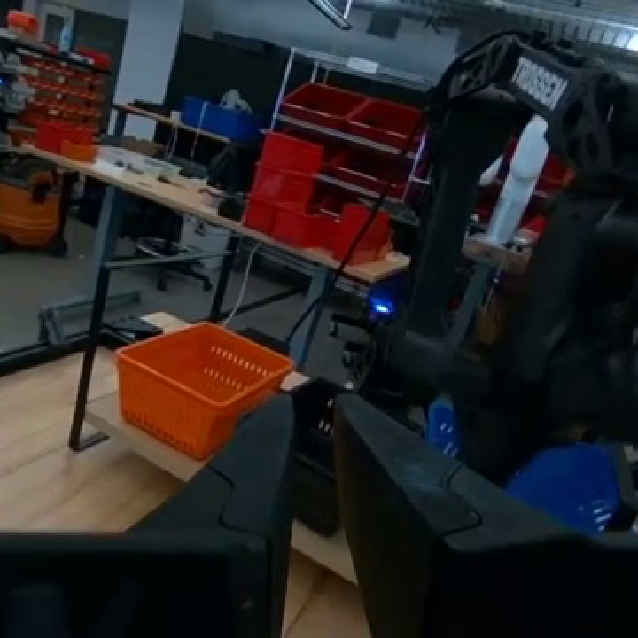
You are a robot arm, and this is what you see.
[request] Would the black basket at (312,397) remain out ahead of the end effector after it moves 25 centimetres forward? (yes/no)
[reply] yes
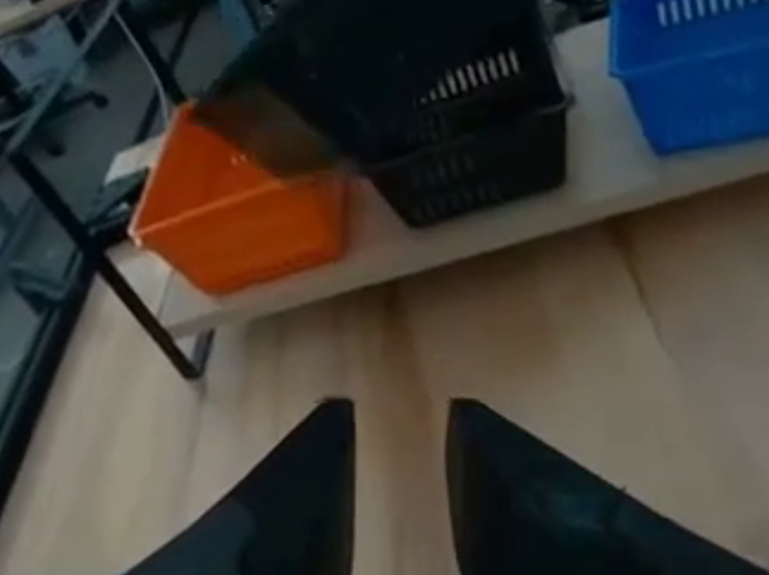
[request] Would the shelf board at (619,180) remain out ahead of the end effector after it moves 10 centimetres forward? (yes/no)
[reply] yes
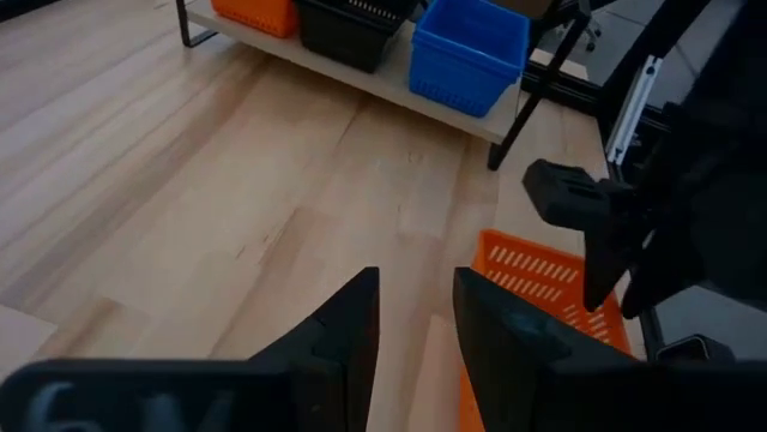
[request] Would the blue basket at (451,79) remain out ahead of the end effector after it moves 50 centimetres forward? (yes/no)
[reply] no
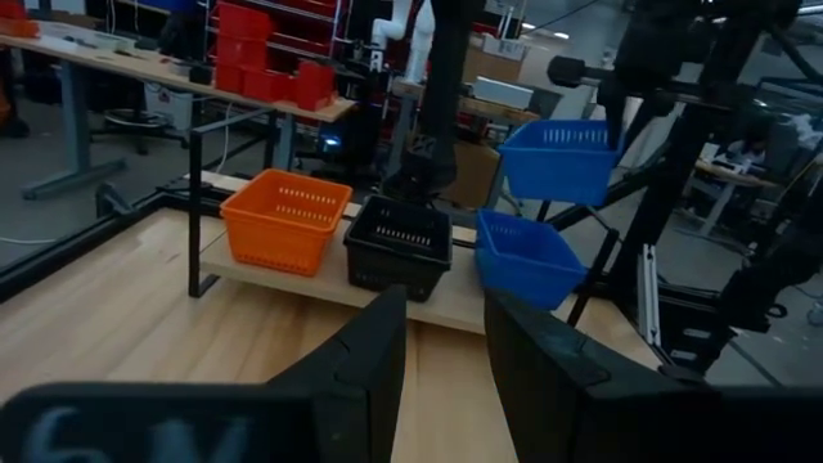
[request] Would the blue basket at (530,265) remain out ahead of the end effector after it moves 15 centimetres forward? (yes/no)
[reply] yes
